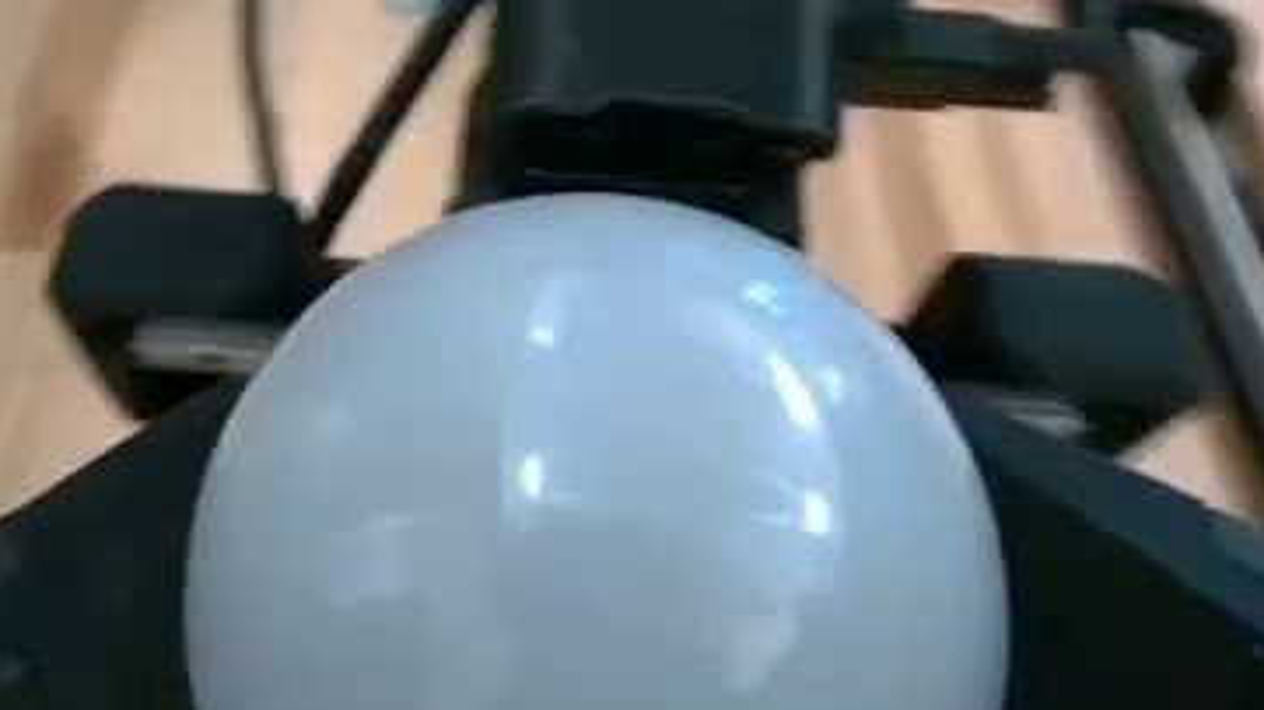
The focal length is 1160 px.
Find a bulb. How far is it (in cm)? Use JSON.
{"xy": [593, 571], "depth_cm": 6.8}
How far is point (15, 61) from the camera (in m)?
0.60
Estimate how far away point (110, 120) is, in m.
0.58
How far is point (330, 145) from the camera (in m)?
0.58
